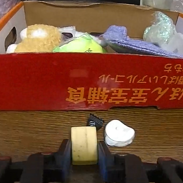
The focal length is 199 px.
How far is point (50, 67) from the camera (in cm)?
17.2
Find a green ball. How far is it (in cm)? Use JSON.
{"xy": [78, 45], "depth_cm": 21.9}
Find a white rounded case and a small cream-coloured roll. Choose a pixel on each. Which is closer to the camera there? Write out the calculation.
White rounded case: at (118, 133), depth ≈ 18.0 cm
Small cream-coloured roll: at (83, 145), depth ≈ 13.9 cm
Comparison: 13.9 < 18.0
Answer: small cream-coloured roll
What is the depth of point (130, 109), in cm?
22.1
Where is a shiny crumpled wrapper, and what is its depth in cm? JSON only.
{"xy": [160, 29], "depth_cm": 30.9}
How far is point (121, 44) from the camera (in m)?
0.189
